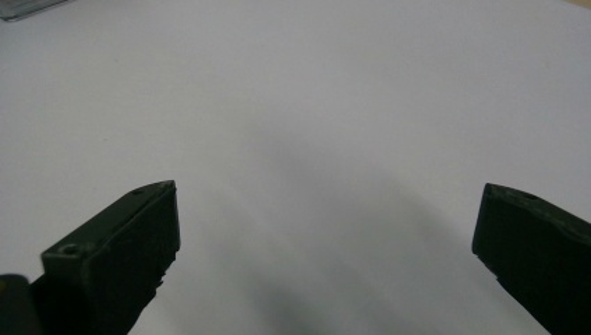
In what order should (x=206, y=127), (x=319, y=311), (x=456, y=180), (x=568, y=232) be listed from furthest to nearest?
(x=206, y=127) → (x=456, y=180) → (x=319, y=311) → (x=568, y=232)

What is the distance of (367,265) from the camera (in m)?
0.14

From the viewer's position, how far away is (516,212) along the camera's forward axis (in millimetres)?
76

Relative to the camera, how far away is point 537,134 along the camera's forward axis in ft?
0.58

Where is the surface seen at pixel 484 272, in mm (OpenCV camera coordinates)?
(84, 47, 133)

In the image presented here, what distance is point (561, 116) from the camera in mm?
186

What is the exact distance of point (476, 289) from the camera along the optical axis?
129 mm

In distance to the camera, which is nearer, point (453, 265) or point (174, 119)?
point (453, 265)

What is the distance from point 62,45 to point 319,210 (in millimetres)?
234

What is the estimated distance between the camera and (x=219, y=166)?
165mm

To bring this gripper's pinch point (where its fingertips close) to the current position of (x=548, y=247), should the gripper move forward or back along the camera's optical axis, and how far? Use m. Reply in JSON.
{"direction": "back", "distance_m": 0.044}

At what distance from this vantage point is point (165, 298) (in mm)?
127

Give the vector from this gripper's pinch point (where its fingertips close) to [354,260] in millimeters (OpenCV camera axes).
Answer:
(18, 35, 24)

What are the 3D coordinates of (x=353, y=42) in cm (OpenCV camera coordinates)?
(4.4, -9.5, 23.0)

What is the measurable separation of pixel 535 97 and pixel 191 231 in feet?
0.74

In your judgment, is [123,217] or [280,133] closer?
[123,217]

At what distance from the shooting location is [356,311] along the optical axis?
12.4 cm

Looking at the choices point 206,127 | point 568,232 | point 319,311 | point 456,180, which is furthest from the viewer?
point 206,127

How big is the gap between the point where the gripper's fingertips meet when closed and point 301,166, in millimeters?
53

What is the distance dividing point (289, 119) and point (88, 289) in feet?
0.47

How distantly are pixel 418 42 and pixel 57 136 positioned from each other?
0.25m

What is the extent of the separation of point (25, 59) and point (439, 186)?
0.29 meters

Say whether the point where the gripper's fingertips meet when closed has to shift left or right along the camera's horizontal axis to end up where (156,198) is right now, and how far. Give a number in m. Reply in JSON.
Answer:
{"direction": "left", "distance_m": 0.045}

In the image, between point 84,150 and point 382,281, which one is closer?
point 382,281

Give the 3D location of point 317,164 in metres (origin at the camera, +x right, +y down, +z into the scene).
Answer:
(0.012, -0.002, 0.166)

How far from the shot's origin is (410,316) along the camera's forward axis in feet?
0.40

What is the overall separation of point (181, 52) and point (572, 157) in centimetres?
25.7
